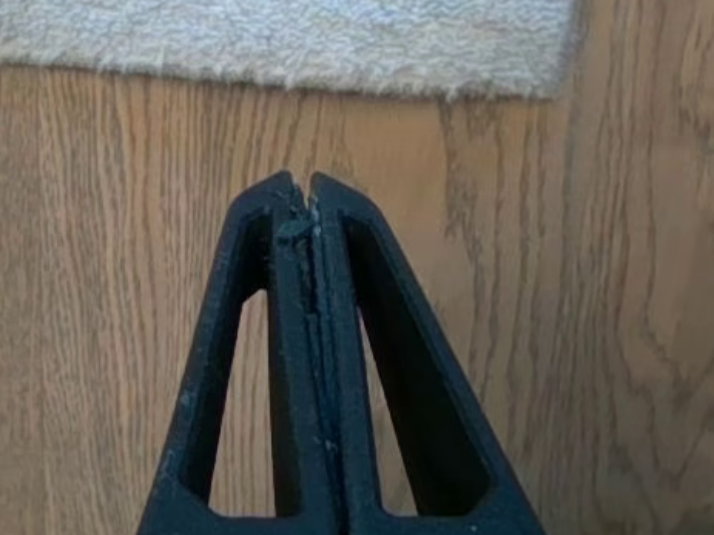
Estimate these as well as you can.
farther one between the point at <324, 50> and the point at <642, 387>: point at <642, 387>
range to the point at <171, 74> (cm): 42.5
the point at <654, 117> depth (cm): 47.5
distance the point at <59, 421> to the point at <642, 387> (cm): 30.6
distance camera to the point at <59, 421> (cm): 51.5
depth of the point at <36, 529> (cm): 54.4
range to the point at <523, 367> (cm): 52.7
